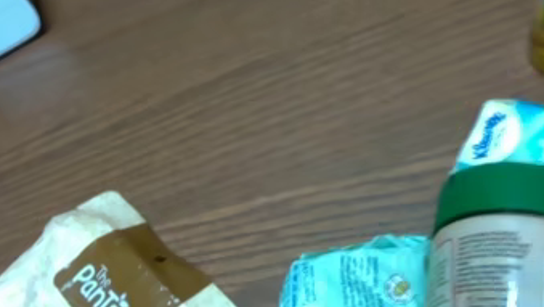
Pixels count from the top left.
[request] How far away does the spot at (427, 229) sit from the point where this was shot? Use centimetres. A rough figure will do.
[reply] 26 cm.
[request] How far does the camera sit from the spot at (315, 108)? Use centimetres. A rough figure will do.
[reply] 33 cm.
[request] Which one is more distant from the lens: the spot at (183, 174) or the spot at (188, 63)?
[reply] The spot at (188, 63).
